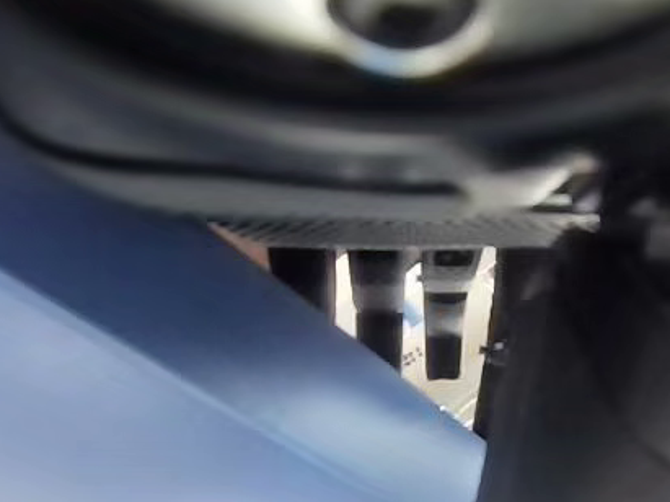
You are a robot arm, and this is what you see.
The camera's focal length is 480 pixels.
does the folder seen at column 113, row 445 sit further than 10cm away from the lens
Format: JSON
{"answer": false}
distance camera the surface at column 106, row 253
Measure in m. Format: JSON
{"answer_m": 0.065}
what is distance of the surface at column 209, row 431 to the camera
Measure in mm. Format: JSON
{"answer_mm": 63}
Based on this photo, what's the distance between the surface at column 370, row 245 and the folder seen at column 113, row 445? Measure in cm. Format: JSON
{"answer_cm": 5.0}
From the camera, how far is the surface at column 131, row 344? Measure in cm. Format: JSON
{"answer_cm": 5.7}
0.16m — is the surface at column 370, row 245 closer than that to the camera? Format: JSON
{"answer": true}
